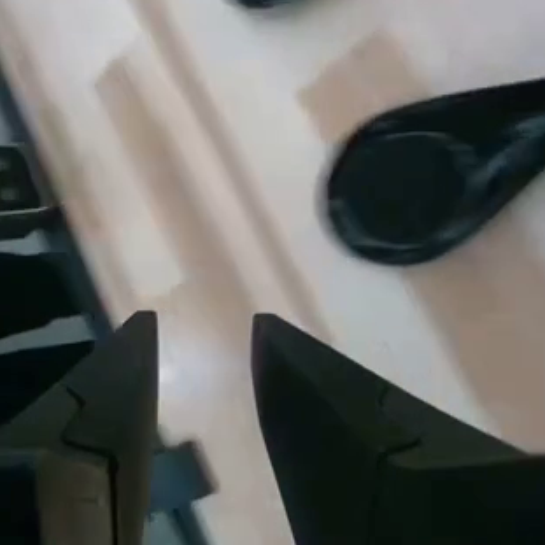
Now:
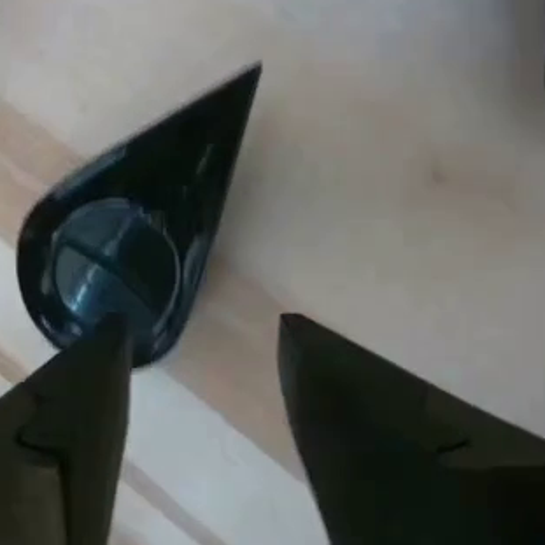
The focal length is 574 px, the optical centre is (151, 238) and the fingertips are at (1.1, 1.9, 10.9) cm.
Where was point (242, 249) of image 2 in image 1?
[533, 208]
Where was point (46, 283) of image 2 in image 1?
[337, 184]
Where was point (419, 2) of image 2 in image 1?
out of view
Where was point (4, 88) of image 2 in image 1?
[386, 21]
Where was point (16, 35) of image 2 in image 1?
out of view
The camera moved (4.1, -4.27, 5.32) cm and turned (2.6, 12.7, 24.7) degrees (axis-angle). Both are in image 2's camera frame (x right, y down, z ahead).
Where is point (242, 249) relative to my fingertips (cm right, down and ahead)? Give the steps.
In image 1: (533, 208)
Lens distortion: small
Corrected for the turn = (533, 208) rotated by (-2.6, -12.7, -24.7) degrees = (337, 121)
Parallax in y = 121 - 249 = -128 px
Pixels from centre = 121 - 238 = -117 px
Depth = (focal length · move down - pixels from centre · move ahead) / parallax = (574 · (-4.27) - (-117) · 5.32) / (-128) = (-2450.98 - (-622.44)) / (-128) = -1828.54 / (-128) = 14.3 cm
Right of the camera = (x - centre x) · depth / focal length = (242 - 151) · 14.3 / 574 = 2.3 cm
Down from the camera = (y - centre y) · depth / focal length = (249 - 238) · 14.3 / 574 = 0.3 cm
Offset = (right, down, depth) - fingertips = (2.3, 0.3, 14.3) - (1.1, 1.9, 10.9) = (1.2, -1.6, 3.4) cm
Would the fingertips close on that exact spot? no
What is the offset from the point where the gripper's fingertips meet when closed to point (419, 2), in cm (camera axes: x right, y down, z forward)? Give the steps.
In image 1: out of view, so can't triangulate
Estimated depth ≈ 10.8 cm
Right of the camera = (x - centre x) · depth / focal length = (419 - 151) · 10.8 / 574 = 5.0 cm
Down from the camera = (y - centre y) · depth / focal length = (2 - 238) · 10.8 / 574 = -4.4 cm
Offset = (right, down, depth) - fingertips = (5.0, -4.4, 10.8) - (1.1, 1.9, 10.9) = (3.9, -6.3, -0.1) cm
Would the fingertips close on that exact spot? no
